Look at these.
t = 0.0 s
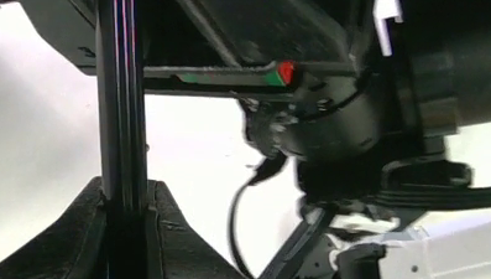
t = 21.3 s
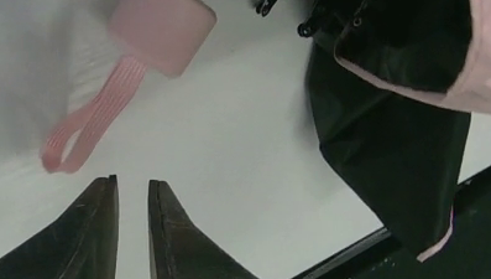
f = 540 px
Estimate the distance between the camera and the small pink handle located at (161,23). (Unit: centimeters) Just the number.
17.2

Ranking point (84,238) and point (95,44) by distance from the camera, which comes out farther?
point (95,44)

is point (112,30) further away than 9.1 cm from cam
yes

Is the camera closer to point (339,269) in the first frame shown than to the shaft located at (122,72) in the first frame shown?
no

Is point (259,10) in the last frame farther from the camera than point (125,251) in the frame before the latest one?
yes

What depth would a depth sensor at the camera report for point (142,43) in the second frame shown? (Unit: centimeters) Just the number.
17.5

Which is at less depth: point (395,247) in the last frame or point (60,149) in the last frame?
point (60,149) in the last frame

